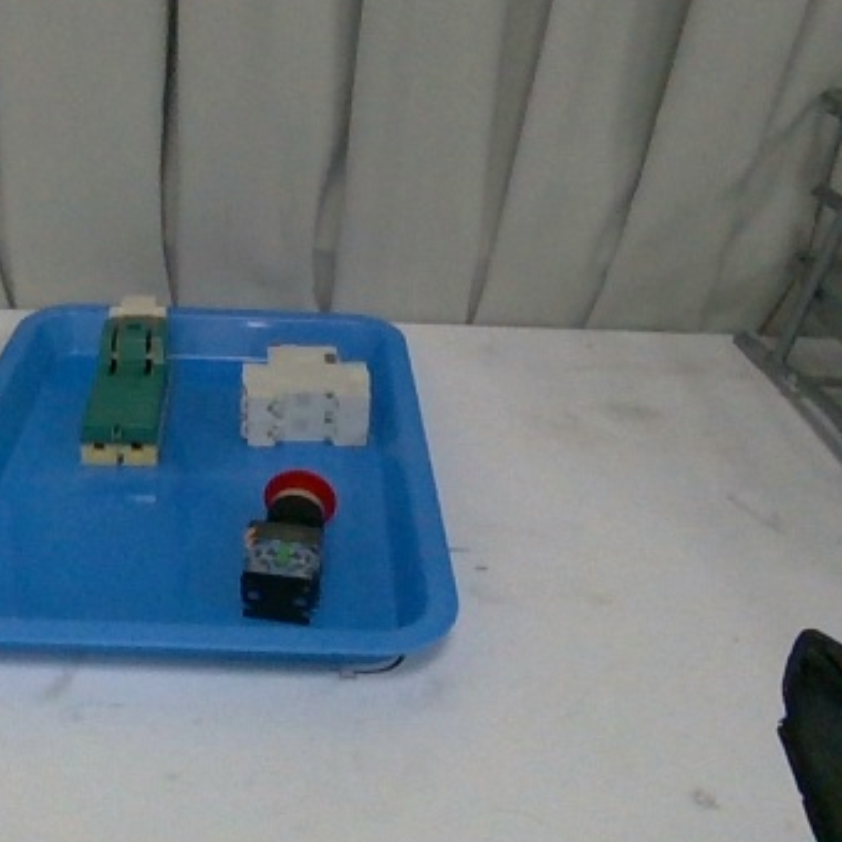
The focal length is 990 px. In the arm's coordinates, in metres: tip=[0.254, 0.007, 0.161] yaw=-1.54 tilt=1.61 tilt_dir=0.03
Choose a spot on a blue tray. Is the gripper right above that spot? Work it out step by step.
Blue tray: at (107, 548)
Going straight down, the gripper lands: below the image
Error right in the image ≈ -0.089 m
Error up in the image ≈ 0.345 m
Image right, in the arm's axes = (cos(yaw), sin(yaw)) = (cos(-1.54), sin(-1.54)) = (0.031, -1.000)
Image up, in the arm's axes = (-sin(yaw), cos(yaw)) = (1.000, 0.031)
Move = error right × image right + error up × image up = -0.089 × (0.031, -1.000) + 0.345 × (1.000, 0.031) = (0.342, 0.100) m
Target = tip + move = (0.254, 0.007) + (0.342, 0.100) = (0.596, 0.107) m
Length of the move = √(0.342² + 0.100²) = 0.356 m
Lined up (within 0.02 m)? 0.356 ≥ 0.02, so no
